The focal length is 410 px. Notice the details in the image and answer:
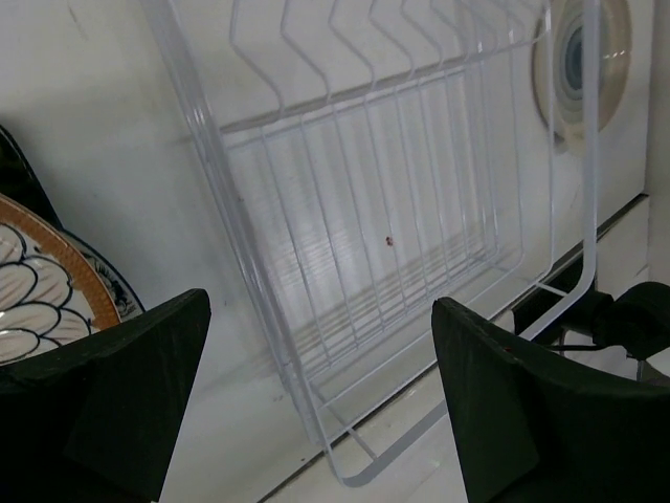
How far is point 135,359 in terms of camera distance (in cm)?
9.6

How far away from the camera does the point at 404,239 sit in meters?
0.398

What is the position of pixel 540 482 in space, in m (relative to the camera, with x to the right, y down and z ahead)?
(0.037, 0.040, 0.072)

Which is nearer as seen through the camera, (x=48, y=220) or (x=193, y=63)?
(x=48, y=220)

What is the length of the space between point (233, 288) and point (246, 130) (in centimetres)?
11.5

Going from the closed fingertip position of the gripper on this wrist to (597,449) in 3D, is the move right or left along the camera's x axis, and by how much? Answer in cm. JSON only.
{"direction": "right", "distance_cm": 4.2}

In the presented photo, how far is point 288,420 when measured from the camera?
363mm

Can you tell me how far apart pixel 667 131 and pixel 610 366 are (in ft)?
1.389

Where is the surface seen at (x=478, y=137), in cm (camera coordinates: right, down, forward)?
(15.1, -12.3, 43.0)

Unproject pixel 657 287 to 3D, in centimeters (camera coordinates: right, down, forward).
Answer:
(39.6, 3.9, 49.8)

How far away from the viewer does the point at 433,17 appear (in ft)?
1.192

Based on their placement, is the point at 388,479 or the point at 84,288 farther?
the point at 388,479

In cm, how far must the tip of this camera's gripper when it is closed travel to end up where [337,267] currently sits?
20.7

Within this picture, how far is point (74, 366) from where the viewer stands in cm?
7.8

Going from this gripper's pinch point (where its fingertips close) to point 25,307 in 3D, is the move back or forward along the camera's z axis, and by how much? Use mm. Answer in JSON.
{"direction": "forward", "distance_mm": 53}

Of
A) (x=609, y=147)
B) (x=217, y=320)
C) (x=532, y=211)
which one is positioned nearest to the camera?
(x=217, y=320)

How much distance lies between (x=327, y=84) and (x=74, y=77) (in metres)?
0.166

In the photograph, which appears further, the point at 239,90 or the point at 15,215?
the point at 239,90

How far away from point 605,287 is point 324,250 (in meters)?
0.556

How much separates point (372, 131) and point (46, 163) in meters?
0.234

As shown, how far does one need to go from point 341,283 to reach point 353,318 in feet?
0.130

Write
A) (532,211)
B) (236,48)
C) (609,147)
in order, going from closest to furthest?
1. (236,48)
2. (532,211)
3. (609,147)

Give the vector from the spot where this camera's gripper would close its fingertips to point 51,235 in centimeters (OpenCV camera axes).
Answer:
(-12.3, -2.6, 3.6)

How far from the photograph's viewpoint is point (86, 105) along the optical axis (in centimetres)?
23.2

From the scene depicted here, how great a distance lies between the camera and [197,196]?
0.278 m

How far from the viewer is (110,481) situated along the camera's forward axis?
0.284 feet

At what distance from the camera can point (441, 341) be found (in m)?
0.136
